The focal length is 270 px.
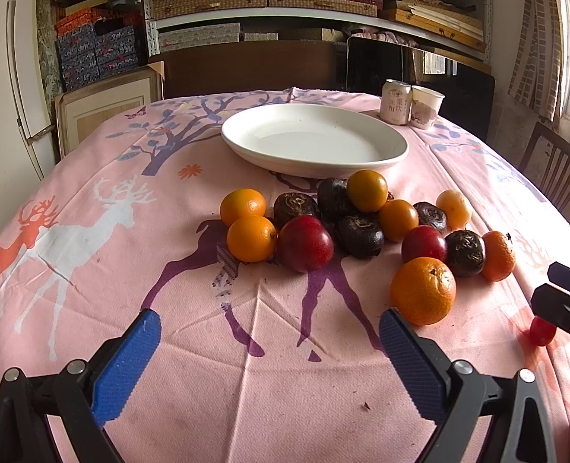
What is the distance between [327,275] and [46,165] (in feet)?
5.177

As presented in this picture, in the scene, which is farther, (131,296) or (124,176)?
(124,176)

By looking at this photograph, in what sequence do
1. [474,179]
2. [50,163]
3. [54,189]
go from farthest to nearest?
[50,163] > [474,179] > [54,189]

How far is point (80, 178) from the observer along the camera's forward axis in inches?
11.65

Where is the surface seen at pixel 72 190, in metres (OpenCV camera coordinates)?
(-0.286, -0.058, 0.272)

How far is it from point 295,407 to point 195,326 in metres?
0.083

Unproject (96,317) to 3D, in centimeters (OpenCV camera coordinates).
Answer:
(-14.0, 6.4, 15.5)

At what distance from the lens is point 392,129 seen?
1.206 ft

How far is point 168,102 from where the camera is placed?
0.578 m

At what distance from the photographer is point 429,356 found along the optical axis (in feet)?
0.237

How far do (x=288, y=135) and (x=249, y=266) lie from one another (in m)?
0.258

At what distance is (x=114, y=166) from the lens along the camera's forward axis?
1.068ft

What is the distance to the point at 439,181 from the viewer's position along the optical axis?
32.1cm

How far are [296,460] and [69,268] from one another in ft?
0.777

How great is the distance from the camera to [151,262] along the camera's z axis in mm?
200

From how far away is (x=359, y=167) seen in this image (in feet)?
0.831

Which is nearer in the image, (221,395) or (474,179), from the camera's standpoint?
(221,395)

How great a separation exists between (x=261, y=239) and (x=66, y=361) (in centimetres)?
17.3

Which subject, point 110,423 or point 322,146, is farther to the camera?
point 322,146

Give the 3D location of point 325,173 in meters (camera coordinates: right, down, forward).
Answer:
(0.042, -0.059, 0.265)

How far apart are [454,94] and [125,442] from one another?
168.4cm

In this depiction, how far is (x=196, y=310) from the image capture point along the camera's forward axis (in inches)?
6.69

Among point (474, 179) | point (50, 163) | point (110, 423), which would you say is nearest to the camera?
point (110, 423)
